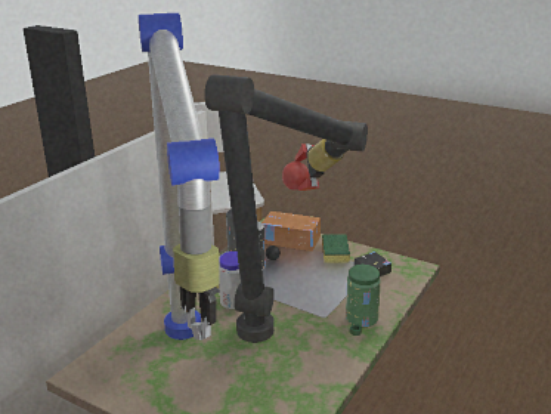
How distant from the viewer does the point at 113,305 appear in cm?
189.3

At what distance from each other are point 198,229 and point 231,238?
84.9 cm

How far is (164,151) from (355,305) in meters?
0.593

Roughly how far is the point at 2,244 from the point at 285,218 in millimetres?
789

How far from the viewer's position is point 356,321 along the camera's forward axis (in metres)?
1.562

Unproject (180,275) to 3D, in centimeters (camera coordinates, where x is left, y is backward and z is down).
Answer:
(15.1, -105.0, 11.0)

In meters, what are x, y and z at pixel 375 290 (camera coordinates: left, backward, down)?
(-0.236, -1.529, 0.195)

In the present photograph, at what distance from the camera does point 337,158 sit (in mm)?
1586

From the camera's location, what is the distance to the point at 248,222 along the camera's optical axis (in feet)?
4.485

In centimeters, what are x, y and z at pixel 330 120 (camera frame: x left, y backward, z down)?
(-12.2, -143.4, -19.2)

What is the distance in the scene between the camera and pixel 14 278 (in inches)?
61.62

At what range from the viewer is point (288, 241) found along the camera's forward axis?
75.04 inches

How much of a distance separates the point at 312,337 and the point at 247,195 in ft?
1.371

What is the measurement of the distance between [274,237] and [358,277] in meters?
0.446

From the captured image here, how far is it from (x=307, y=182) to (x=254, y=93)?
466mm

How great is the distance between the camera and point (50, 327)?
170.5 cm

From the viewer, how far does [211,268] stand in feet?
3.417

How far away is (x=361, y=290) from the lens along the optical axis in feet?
4.987
